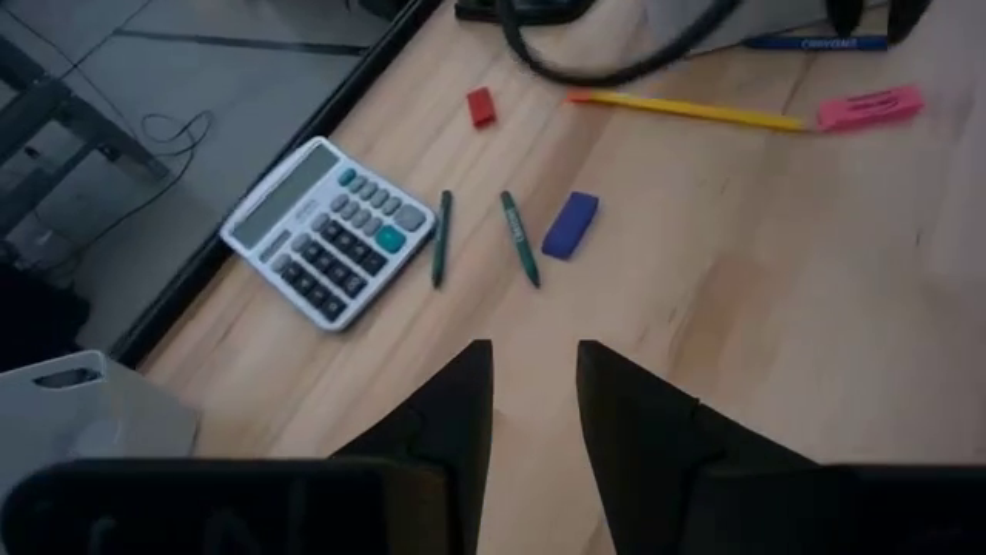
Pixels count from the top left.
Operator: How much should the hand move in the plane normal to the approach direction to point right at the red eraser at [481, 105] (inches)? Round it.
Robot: 1in to the left / 2in up
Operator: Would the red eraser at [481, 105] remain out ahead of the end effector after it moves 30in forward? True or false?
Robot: False
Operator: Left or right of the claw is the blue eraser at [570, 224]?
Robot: Right
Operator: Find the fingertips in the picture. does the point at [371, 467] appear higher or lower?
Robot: Lower
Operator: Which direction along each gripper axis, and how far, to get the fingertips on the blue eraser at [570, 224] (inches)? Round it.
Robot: 2in to the right / 1in down / 9in forward
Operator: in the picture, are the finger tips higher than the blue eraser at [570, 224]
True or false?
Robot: False
